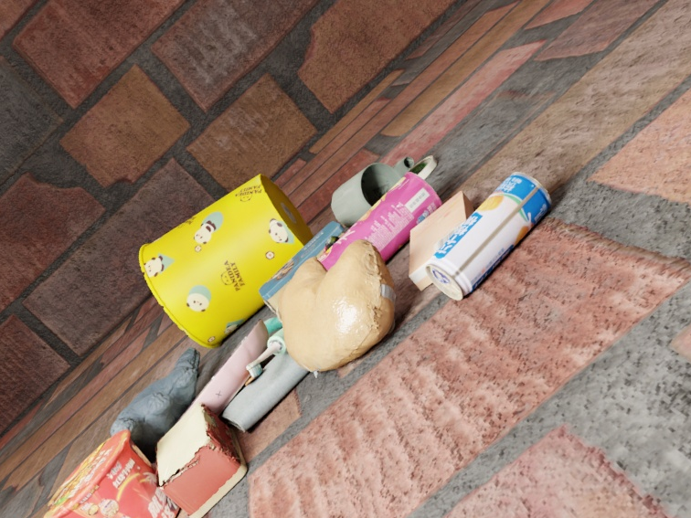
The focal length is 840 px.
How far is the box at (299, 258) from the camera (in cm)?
133.1
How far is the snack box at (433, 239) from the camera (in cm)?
99.5
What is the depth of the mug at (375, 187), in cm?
138.1
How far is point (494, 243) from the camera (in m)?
0.814
